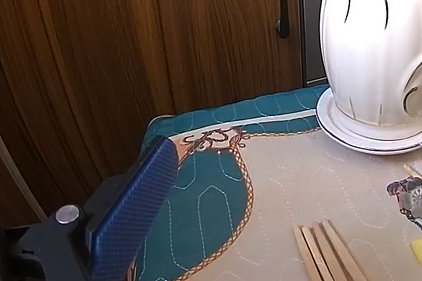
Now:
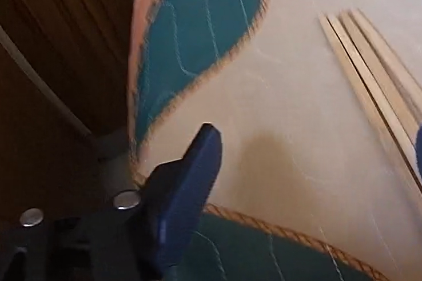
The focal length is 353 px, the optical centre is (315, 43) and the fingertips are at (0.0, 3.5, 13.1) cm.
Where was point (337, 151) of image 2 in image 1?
out of view
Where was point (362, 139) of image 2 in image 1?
out of view
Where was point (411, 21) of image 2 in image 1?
[376, 230]
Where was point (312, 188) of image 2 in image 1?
out of view
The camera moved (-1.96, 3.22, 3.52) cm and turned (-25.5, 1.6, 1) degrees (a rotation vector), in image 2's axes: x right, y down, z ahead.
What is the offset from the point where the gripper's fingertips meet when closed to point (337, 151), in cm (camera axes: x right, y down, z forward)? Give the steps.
Match in image 1: out of view, so can't triangulate
Estimated depth ≈ 13.6 cm
Right of the camera = (x − centre x) × depth ÷ focal length = (337 − 315) × 13.6 ÷ 353 = 0.8 cm
Down from the camera = (y − centre y) × depth ÷ focal length = (151 − 43) × 13.6 ÷ 353 = 4.2 cm
Offset = (right, down, depth) − fingertips = (0.8, 4.2, 13.6) − (0.0, 3.5, 13.1) = (0.8, 0.7, 0.5) cm
Would the fingertips close on that exact spot? yes
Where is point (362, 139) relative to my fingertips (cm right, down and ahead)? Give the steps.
Match in image 1: out of view, so can't triangulate
Estimated depth ≈ 13.9 cm
Right of the camera = (x − centre x) × depth ÷ focal length = (362 − 315) × 13.9 ÷ 353 = 1.9 cm
Down from the camera = (y − centre y) × depth ÷ focal length = (139 − 43) × 13.9 ÷ 353 = 3.8 cm
Offset = (right, down, depth) − fingertips = (1.9, 3.8, 13.9) − (0.0, 3.5, 13.1) = (1.9, 0.3, 0.8) cm
Would the fingertips close on that exact spot? maybe
